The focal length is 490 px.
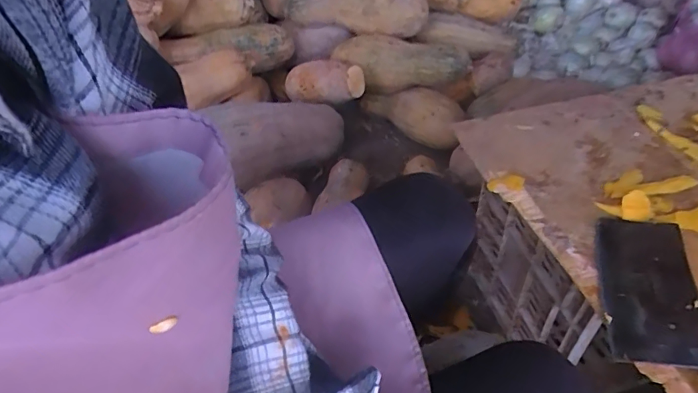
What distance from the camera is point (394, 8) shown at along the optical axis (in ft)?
3.917

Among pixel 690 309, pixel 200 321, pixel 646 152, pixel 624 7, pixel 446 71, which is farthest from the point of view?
pixel 624 7

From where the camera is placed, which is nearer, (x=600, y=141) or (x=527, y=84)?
(x=600, y=141)

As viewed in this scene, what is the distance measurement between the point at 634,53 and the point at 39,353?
1422 mm

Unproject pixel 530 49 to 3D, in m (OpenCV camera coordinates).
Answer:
(0.473, -0.382, 1.279)

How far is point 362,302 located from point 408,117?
0.770 meters

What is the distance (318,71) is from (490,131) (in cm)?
54.1

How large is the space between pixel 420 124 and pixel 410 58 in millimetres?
150

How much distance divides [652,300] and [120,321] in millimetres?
453

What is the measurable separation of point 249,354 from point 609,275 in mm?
358

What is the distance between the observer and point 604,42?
4.147 ft

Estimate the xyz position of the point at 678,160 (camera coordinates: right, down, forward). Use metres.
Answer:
(0.395, -0.043, 0.588)

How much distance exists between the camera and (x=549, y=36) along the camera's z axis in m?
1.253

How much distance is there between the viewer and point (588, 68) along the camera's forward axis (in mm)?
1245

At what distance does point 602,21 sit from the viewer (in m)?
1.384

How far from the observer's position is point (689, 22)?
1.198 meters

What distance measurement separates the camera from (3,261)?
5.49 inches

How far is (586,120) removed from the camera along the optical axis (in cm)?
64.0

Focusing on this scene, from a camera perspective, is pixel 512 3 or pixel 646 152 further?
pixel 512 3

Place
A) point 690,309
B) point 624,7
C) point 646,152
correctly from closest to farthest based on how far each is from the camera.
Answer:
point 690,309
point 646,152
point 624,7

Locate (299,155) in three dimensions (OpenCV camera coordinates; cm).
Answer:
(-10.9, -9.1, 108.6)

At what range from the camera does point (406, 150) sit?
1165 mm

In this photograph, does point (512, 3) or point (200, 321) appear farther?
point (512, 3)
